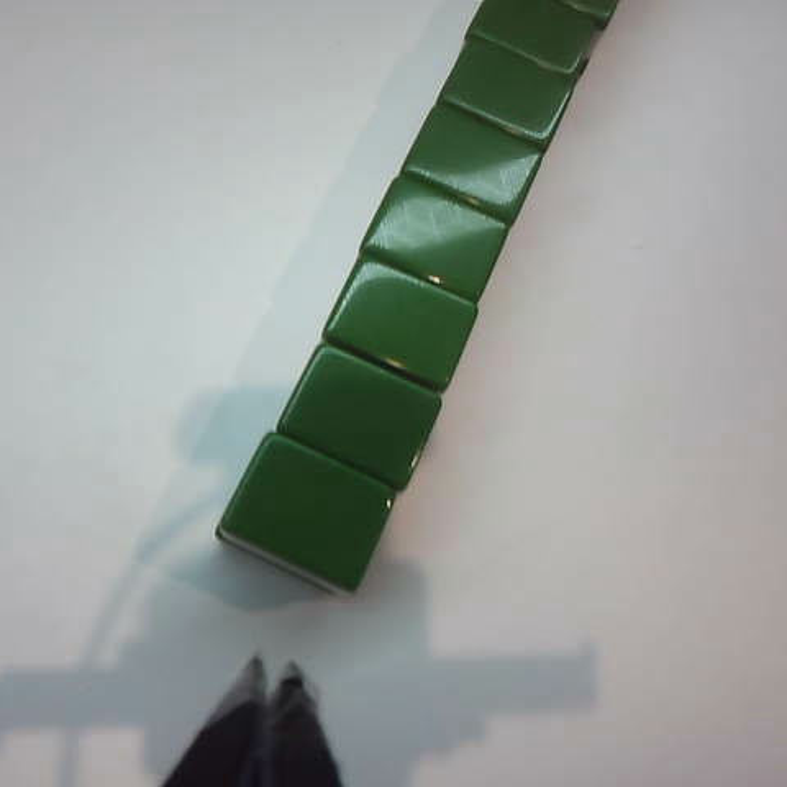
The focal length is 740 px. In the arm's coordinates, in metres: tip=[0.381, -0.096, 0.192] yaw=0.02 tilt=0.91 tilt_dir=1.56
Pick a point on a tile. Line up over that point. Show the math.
Tile: at (304, 509)
Spot straight below the gripper: (283, 706)
Error right in the picture: about 0.004 m
Error up in the picture: about 0.052 m
Picture right, in the arm's axes = (cos(yaw), sin(yaw)) = (cos(0.02), sin(0.02)) = (1.000, 0.020)
Picture up, in the arm's axes = (-sin(yaw), cos(yaw)) = (-0.020, 1.000)
Move = error right * picture right + error up * picture up = 0.004 * (1.000, 0.020) + 0.052 * (-0.020, 1.000) = (0.003, 0.052) m
Target = tip + move = (0.381, -0.096) + (0.003, 0.052) = (0.384, -0.044) m
Length of the move = sqrt(0.003^2 + 0.052^2) = 0.052 m
Lined up before the move (within 0.02 m)? 0.052 >= 0.02, so no
